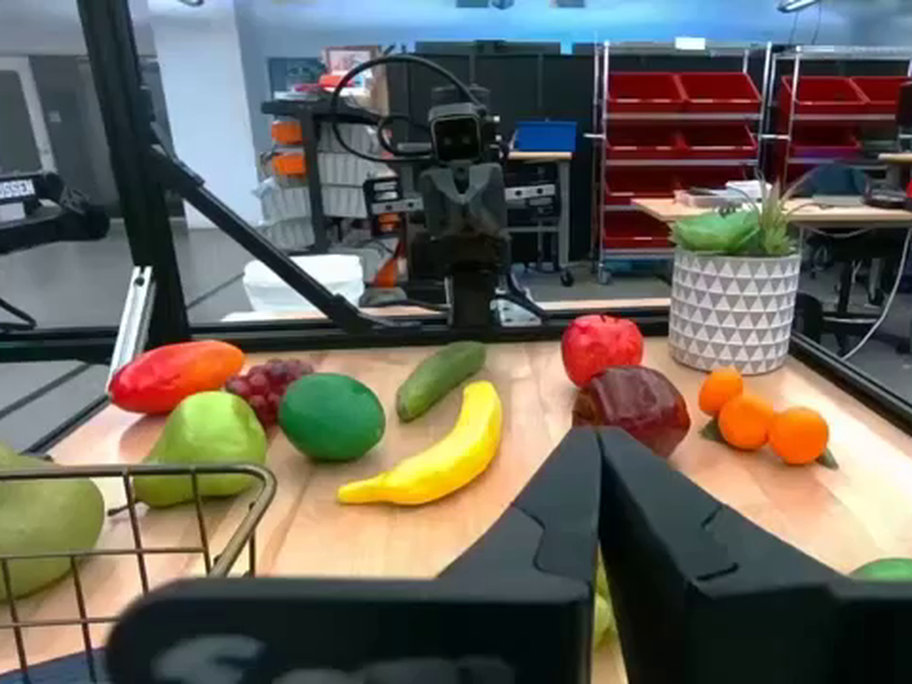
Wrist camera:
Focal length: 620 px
Gripper needs to go left or right to reach the pear at (x=211, y=436)? Tell me briefly.
Left, no doubt.
Shift needed to aim at the basket at (x=56, y=624), excluding any forward motion? Roughly is fine. Answer in a sentence.
Translate 0.24 meters left and 0.17 meters down.
Would moving the gripper 0.1 meters in its pointing direction leave it still before the pear at (x=211, y=436)? Answer yes or no.
yes
